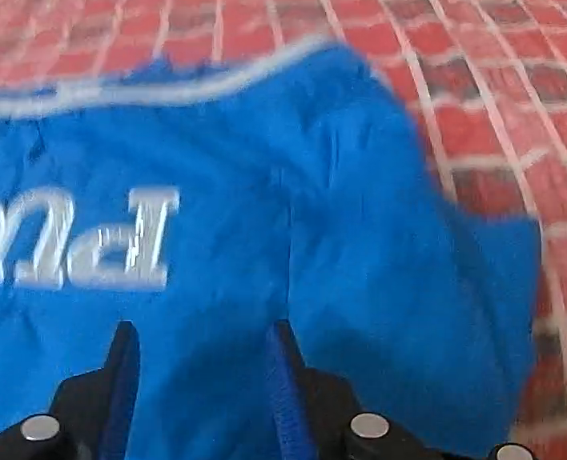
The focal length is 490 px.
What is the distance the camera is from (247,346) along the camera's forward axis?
0.16 meters

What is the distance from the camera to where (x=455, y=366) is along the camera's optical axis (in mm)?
149

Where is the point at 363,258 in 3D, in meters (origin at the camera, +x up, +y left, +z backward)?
(-0.010, -0.029, -0.176)

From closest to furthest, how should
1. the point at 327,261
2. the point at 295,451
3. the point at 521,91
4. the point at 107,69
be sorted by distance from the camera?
1. the point at 295,451
2. the point at 327,261
3. the point at 521,91
4. the point at 107,69

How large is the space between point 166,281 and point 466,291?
10.8 centimetres

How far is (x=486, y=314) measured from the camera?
0.17 m

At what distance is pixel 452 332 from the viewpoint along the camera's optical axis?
156mm

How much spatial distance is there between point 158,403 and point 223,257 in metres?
0.06

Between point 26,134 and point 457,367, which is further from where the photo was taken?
point 26,134

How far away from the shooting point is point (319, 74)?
0.23 m

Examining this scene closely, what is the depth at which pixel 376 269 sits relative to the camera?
0.563 ft

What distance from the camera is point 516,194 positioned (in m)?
0.25

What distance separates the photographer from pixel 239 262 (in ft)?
0.59

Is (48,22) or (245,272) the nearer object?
(245,272)

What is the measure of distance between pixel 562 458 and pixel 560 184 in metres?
0.15

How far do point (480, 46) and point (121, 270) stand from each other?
307 millimetres

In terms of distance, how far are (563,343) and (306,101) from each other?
17.0 centimetres

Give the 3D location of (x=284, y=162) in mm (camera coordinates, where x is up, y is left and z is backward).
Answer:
(30, -1, -216)

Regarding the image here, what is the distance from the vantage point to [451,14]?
0.36 meters

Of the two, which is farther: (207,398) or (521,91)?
(521,91)

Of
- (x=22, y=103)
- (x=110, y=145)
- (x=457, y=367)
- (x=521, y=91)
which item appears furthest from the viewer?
(x=521, y=91)

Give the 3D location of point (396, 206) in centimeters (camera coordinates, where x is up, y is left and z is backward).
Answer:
(0.8, -4.3, -18.4)

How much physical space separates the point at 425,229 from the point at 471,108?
15.7cm
